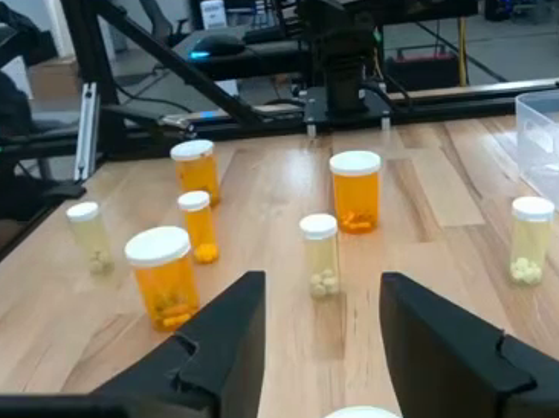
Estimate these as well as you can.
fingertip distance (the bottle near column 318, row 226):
0.242 m.
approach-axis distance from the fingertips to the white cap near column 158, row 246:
0.215 m.
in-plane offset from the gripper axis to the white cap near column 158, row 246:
Left 0.097 m and down 0.089 m.
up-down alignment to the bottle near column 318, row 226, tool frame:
Down 0.080 m.
